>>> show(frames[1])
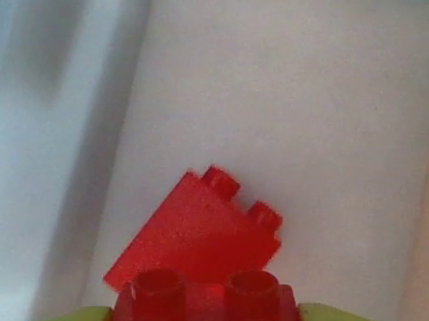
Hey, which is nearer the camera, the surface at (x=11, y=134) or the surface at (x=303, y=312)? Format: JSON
{"estimate": "surface at (x=303, y=312)"}

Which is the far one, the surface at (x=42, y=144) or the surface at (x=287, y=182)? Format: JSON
{"estimate": "surface at (x=287, y=182)"}

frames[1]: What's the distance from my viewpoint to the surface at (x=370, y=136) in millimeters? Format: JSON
{"estimate_mm": 168}

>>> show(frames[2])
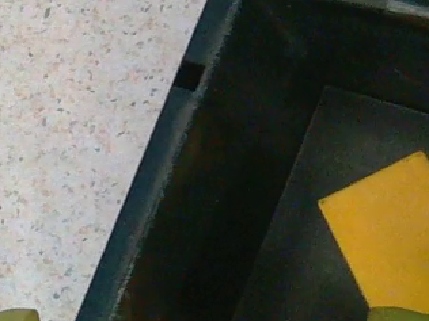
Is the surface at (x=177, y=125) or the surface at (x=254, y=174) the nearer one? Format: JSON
{"estimate": "surface at (x=177, y=125)"}

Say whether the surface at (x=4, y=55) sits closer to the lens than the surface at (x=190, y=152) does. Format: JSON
{"estimate": false}

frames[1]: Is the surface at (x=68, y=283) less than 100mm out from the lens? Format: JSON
{"estimate": false}

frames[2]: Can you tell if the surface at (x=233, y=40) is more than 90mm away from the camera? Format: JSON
{"estimate": true}

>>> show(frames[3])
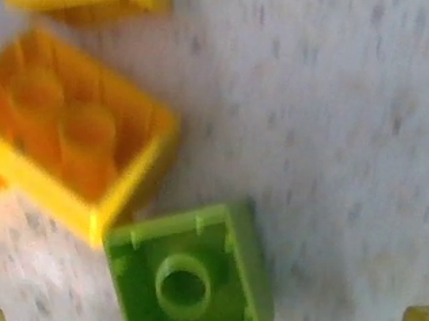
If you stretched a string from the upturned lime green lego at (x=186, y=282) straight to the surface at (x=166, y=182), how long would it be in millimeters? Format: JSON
{"estimate_mm": 30}

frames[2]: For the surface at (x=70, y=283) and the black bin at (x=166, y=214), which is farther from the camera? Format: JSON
{"estimate": "surface at (x=70, y=283)"}

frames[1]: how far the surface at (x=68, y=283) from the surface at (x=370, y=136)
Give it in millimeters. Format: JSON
{"estimate_mm": 103}

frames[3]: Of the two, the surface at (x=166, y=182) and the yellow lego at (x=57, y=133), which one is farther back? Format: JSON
{"estimate": "surface at (x=166, y=182)"}

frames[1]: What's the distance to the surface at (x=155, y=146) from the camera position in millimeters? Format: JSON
{"estimate_mm": 176}

